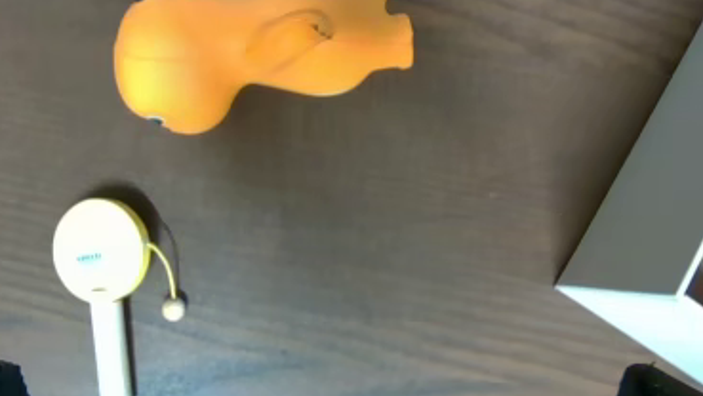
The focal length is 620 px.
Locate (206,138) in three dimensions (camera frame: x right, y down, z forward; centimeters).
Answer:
(-7.7, -3.2, 32.1)

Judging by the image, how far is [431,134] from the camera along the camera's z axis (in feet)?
1.116

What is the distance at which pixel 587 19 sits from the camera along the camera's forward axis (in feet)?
1.184

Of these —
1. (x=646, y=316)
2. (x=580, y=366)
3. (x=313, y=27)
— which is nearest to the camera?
(x=313, y=27)

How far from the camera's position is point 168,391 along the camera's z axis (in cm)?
30.7

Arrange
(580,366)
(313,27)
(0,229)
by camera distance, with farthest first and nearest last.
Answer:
(580,366)
(0,229)
(313,27)

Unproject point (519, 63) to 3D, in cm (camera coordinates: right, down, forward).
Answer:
(9.3, -7.6, 35.2)

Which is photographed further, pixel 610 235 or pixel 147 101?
pixel 610 235

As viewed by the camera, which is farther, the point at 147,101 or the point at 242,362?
the point at 242,362

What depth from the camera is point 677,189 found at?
10.85 inches

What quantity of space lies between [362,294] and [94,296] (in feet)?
0.439

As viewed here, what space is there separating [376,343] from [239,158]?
12.0 cm

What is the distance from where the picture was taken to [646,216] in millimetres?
285

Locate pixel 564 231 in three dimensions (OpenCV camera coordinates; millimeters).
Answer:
(115, 18, 346)

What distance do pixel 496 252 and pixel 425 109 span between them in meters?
0.086

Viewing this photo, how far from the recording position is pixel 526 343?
337mm

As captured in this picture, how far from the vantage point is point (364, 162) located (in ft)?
1.092

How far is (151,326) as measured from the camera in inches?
12.15

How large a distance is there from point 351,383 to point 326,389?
0.043ft

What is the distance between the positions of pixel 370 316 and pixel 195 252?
0.317 feet

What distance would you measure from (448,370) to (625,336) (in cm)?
10.0

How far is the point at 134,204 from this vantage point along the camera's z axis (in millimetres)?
313
